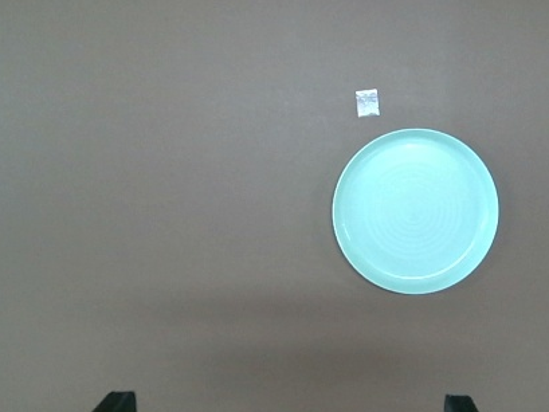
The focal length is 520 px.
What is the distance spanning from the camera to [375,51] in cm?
57.3

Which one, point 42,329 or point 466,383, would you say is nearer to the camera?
point 466,383

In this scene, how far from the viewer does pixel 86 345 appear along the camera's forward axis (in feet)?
2.06

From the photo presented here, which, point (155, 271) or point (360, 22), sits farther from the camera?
point (155, 271)

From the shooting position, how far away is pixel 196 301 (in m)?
0.61

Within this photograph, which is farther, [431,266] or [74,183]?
[74,183]

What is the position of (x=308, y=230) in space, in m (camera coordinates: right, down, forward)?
(0.039, 0.027, 0.593)

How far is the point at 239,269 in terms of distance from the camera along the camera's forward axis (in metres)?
0.60

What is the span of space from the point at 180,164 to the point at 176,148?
19 millimetres

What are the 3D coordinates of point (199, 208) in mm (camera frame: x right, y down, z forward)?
(-84, 3, 605)

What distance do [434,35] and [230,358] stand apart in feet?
1.43

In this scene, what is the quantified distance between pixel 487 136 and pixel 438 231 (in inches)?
4.76

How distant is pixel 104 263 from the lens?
62.1cm

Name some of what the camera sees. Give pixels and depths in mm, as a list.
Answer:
- small pale scrap (365, 101): 578 mm

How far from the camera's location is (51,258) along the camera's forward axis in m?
0.63

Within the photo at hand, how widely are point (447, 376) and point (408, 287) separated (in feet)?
0.38

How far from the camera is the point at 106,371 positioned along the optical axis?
2.061 ft

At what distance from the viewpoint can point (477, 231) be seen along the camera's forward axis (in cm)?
56.8
